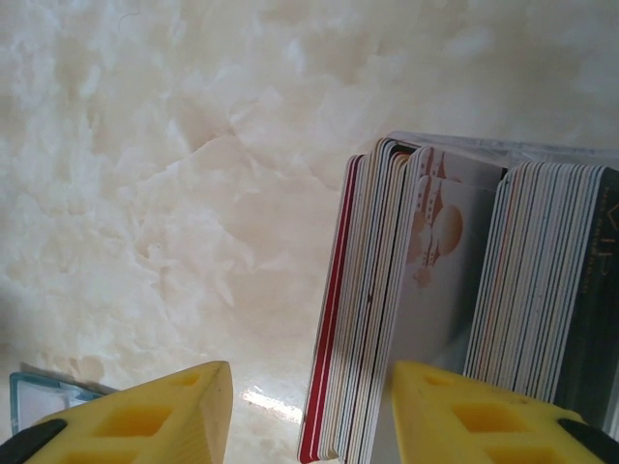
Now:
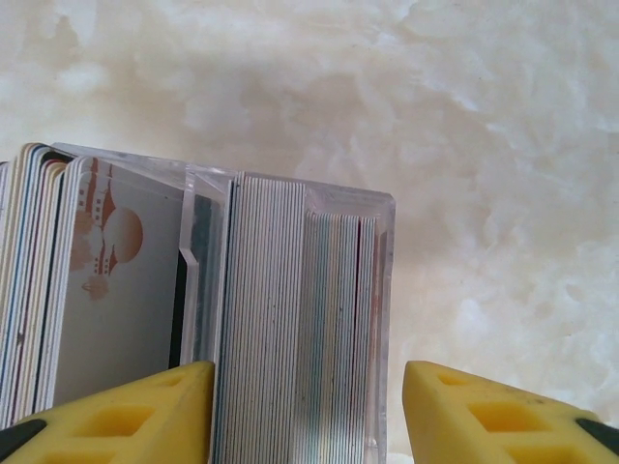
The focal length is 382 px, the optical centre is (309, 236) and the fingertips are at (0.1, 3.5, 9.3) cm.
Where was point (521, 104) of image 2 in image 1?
out of view
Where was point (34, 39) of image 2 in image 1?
[428, 10]
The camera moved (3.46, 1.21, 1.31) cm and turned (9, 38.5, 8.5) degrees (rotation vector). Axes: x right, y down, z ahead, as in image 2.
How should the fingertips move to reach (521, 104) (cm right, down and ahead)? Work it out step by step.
In image 1: out of view, so can't triangulate
Depth ≈ 20.2 cm
Right of the camera ≈ 11.4 cm
Down from the camera ≈ -7.0 cm
Offset = (right, down, depth) - fingertips = (11.4, -7.0, 20.2) - (0.1, 3.5, 9.3) = (11.3, -10.5, 10.9) cm
Between the fingers? no
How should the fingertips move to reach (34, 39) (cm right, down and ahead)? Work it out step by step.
In image 1: (428, 10)
Lens distortion: small
Corrected for the turn = (428, 10) rotated by (-9, -38.5, -8.5) degrees = (131, 82)
Shift in x = 131 - 34 = 97 px
Pixels from centre = 131 - 309 = -178 px
Depth = (focal length × move right - pixels from centre × move ahead) / shift = (382 × 3.46 - (-178) × 1.31) / 97 = (1321.72 - (-233.18)) / 97 = 1554.9 / 97 = 16.0 cm
Right of the camera ≈ -11.7 cm
Down from the camera ≈ -8.4 cm
Offset = (right, down, depth) - fingertips = (-11.7, -8.4, 16.0) - (0.1, 3.5, 9.3) = (-11.8, -11.9, 6.7) cm
Between the fingers? no
